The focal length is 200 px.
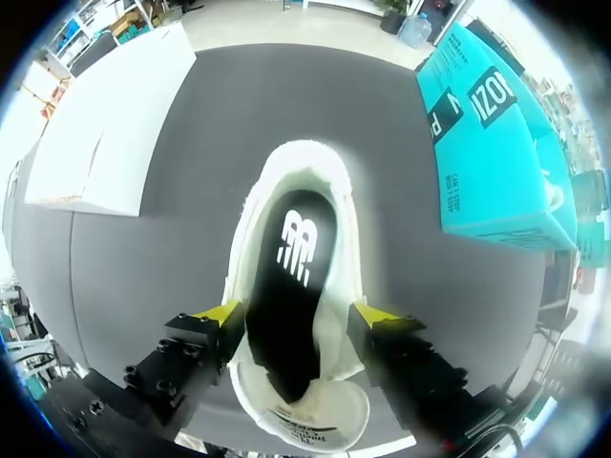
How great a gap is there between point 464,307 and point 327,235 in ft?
0.817

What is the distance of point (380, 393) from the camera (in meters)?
0.185

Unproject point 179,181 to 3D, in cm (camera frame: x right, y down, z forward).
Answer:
(-14.0, -5.8, 20.3)

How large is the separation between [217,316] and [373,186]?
0.198 m

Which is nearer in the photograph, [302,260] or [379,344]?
[379,344]

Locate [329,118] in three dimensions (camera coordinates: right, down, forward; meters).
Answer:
(0.037, -0.137, 0.216)

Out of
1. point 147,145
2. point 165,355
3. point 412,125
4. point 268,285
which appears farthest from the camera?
point 412,125

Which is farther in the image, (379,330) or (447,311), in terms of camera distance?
(447,311)

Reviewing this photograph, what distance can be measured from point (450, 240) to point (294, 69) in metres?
0.321

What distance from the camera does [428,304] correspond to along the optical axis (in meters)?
0.204

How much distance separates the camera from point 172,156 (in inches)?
8.09

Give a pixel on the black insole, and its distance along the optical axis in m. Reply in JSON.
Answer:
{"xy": [291, 277], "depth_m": 0.159}

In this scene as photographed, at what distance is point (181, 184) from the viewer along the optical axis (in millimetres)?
203

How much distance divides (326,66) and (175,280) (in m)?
0.355

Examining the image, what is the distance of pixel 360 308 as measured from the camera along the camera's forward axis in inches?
3.73

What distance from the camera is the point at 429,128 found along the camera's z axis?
223 millimetres

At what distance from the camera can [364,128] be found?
21.7cm

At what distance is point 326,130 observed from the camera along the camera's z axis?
0.215 metres
